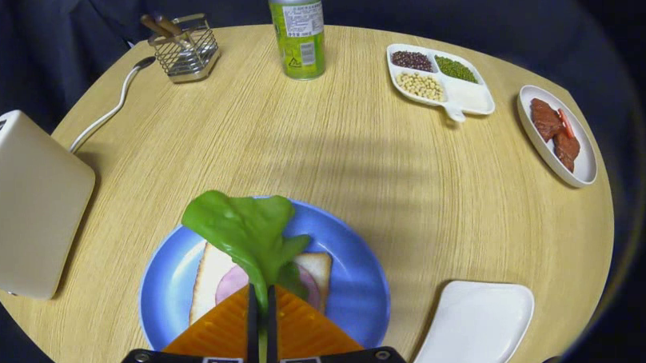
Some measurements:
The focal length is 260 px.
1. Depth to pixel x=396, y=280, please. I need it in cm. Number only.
21.2
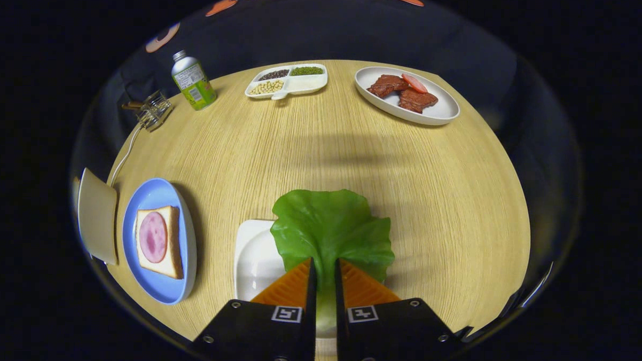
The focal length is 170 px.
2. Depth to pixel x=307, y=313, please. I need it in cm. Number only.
6.4
